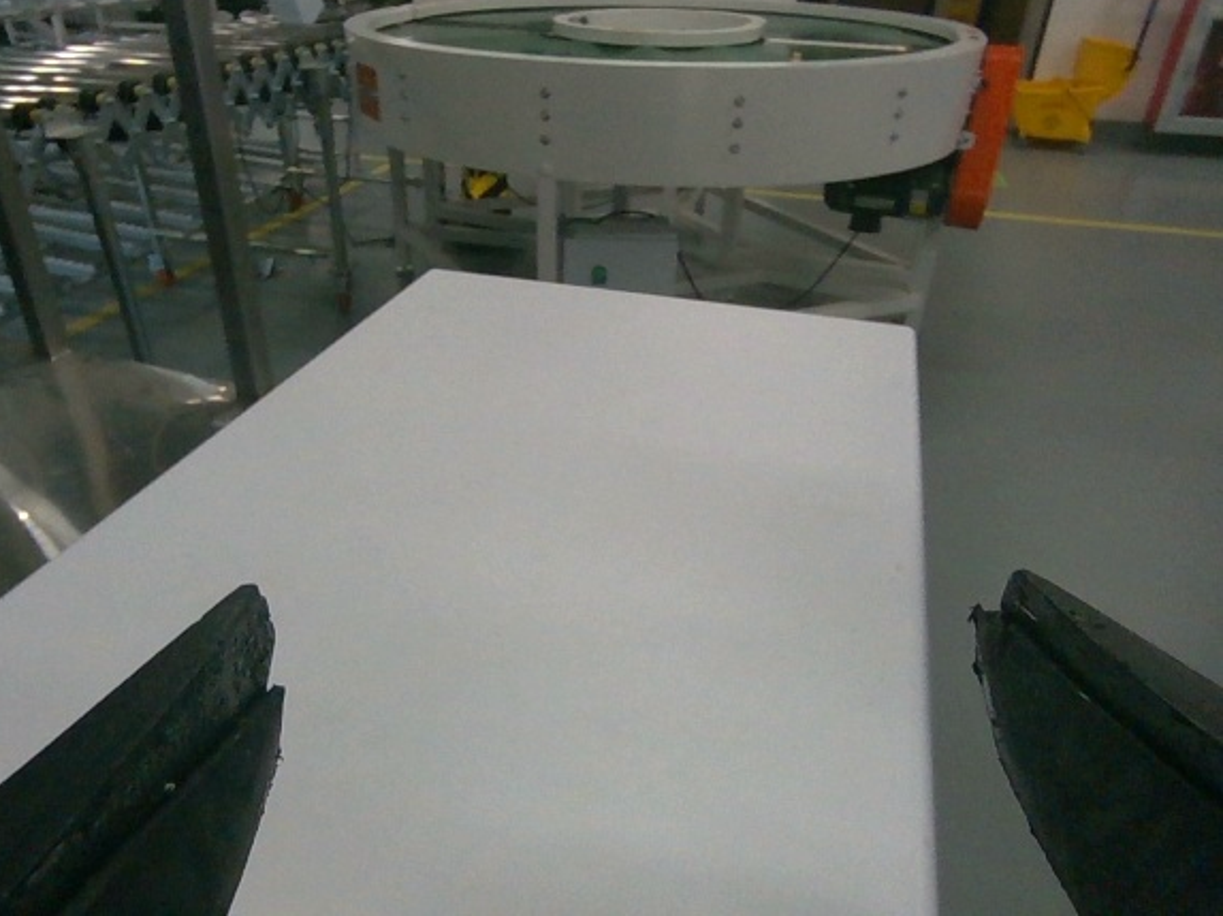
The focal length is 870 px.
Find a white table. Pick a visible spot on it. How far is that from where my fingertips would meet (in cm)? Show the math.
Where the fingertips would meet: pixel (631, 616), depth ≈ 10.0 cm
White table: pixel (562, 530), depth ≈ 54.3 cm
Forward = object depth - fingertip depth = 54.3 - 10.0 = 44.3 cm
Right of the fingertips ≈ -0.5 cm
Down from the fingertips ≈ 4.6 cm
Straight-line distance = √(forward² + right² + down²) = √(44.3² + (-0.5)² + 4.6²) = 44.5 cm
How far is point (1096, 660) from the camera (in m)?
0.08
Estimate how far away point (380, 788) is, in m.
0.38
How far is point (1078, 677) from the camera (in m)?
0.08
